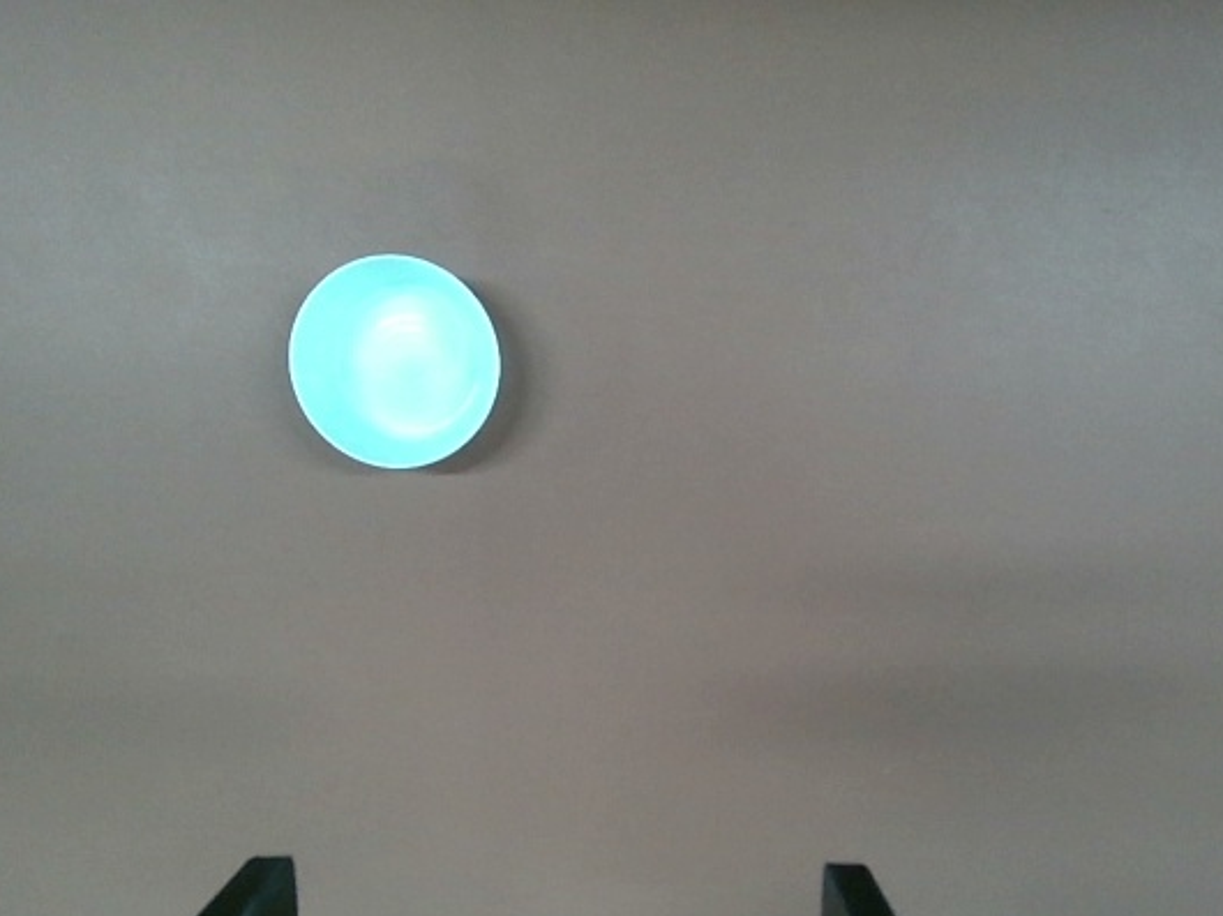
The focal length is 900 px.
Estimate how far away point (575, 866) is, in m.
0.611
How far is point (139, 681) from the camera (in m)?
0.581
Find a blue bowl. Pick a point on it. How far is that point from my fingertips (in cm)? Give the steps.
Where the fingertips would meet: pixel (567, 882), depth ≈ 16.4 cm
Blue bowl: pixel (393, 347), depth ≈ 54.3 cm
Ahead = object depth - fingertip depth = 54.3 - 16.4 = 37.9 cm
Right of the fingertips ≈ -13.1 cm
Down from the fingertips ≈ -18.8 cm
Distance = √(ahead² + right² + down²) = √(37.9² + (-13.1)² + (-18.8)²) = 44.3 cm
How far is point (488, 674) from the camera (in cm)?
58.5
